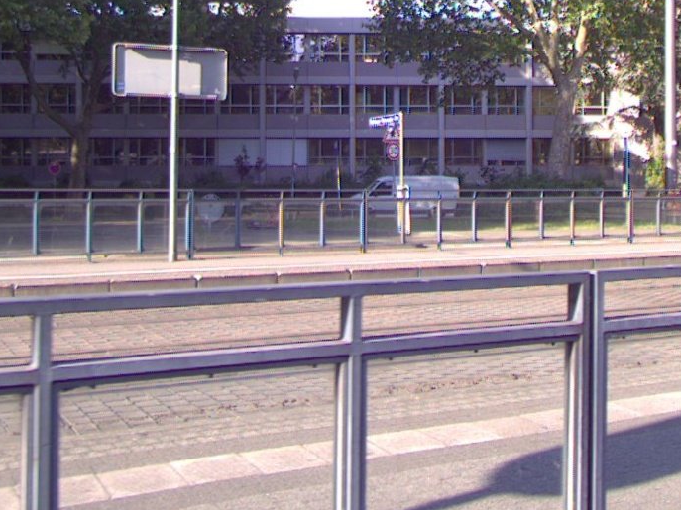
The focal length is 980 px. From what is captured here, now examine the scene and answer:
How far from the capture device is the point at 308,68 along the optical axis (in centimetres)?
5928

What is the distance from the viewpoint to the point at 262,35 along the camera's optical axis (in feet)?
175

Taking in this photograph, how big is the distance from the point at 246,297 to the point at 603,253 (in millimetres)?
5723

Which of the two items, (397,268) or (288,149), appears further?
(288,149)

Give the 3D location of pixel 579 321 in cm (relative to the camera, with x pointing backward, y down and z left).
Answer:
(-985, 64, -242)

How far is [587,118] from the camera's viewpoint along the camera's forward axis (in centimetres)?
5575

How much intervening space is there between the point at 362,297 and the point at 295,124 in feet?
160

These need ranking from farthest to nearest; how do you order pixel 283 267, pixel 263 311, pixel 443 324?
pixel 283 267, pixel 263 311, pixel 443 324

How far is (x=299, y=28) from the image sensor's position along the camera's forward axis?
59161 mm

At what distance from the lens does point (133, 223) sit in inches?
540

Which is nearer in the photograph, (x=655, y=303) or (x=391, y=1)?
(x=655, y=303)

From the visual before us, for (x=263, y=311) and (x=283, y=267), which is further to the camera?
(x=283, y=267)

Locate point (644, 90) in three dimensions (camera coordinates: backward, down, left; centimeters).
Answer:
(-5180, -854, -1658)

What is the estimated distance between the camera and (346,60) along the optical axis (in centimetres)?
5922

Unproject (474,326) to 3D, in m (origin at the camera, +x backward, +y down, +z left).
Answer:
(-9.46, 0.65, -1.30)

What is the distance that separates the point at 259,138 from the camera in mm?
59515

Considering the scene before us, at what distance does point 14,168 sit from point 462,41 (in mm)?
31149

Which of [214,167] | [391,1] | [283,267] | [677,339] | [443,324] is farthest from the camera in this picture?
[214,167]

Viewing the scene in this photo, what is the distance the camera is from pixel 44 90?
59384 millimetres

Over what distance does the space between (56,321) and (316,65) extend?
167 ft

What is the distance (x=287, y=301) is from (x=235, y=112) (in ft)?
162

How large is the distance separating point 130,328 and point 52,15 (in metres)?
17.0

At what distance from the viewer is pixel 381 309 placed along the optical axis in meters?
10.7
